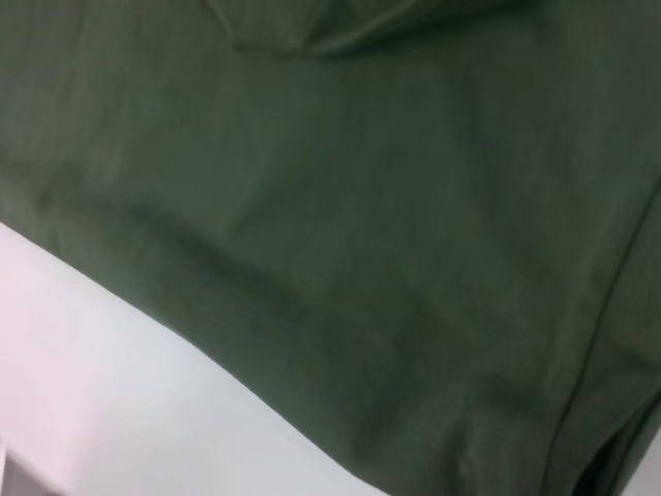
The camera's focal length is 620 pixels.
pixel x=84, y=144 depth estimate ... 29.1 cm
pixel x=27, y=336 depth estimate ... 31.9 cm
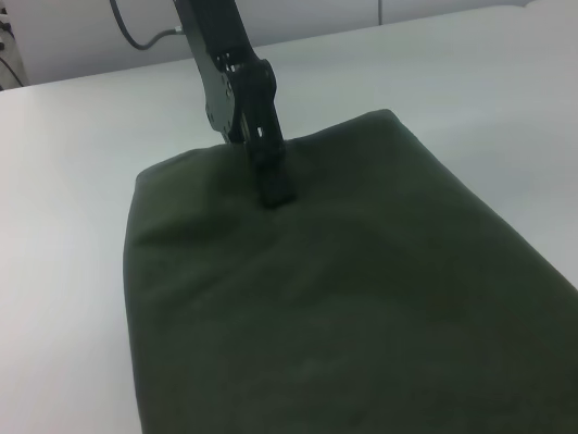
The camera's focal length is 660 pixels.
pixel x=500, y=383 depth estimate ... 28.2 cm
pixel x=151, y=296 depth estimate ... 34.5 cm
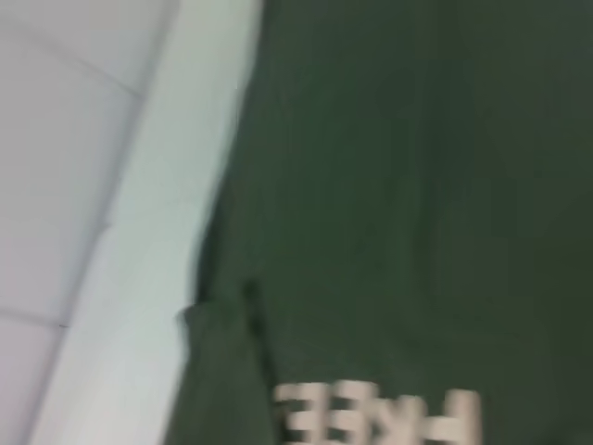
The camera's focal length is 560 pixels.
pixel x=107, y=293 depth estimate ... 76.2 cm
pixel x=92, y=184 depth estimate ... 88.3 cm
